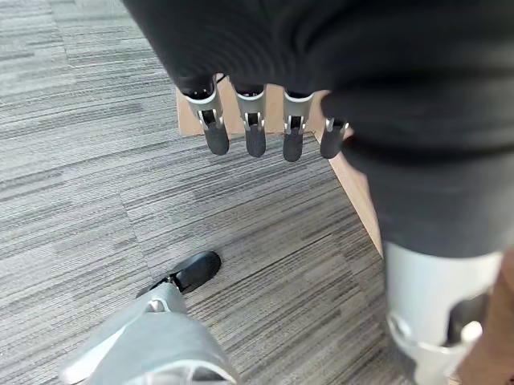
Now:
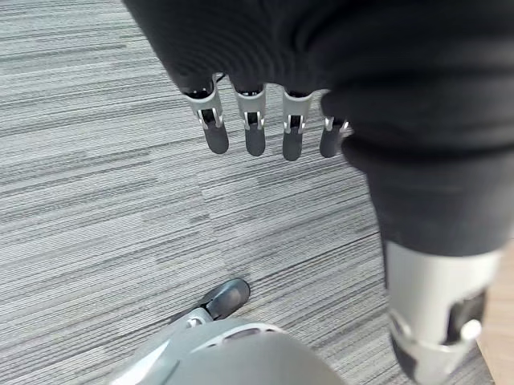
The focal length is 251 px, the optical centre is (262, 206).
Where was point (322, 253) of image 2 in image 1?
[268, 265]
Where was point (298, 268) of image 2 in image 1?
[242, 284]
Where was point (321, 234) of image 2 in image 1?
[266, 245]
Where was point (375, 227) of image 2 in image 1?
[322, 232]
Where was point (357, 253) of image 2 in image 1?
[304, 260]
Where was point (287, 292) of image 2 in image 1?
[230, 312]
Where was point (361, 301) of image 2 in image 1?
[310, 310]
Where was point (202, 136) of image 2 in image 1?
[128, 149]
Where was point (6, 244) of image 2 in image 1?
out of view
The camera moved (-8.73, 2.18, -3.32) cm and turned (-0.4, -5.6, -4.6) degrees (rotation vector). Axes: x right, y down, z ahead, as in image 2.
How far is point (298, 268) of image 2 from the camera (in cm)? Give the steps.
Same point in image 1: (242, 284)
Lens distortion: small
Without the rotation = (242, 284) rotated by (0.4, 5.6, 4.6) degrees = (260, 281)
Parallax in x = 260 - 298 = -38 px
Pixels from centre = 260 - 262 = -2 px
Depth = (focal length · move right - pixels from centre · move ahead) / parallax = (251 · (-8.73) - (-2) · (-3.32)) / (-38) = (-2191.23 - 6.64) / (-38) = -2197.87 / (-38) = 57.8 cm
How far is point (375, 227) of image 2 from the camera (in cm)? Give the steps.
Same point in image 1: (322, 232)
Lens distortion: small
Without the rotation = (322, 232) rotated by (0.4, 5.6, 4.6) degrees = (346, 237)
Parallax in x = 346 - 375 = -29 px
Pixels from centre = 346 - 262 = 84 px
Depth = (focal length · move right - pixels from centre · move ahead) / parallax = (251 · (-8.73) - 84 · (-3.32)) / (-29) = (-2191.23 - (-278.88)) / (-29) = -1912.35 / (-29) = 65.9 cm
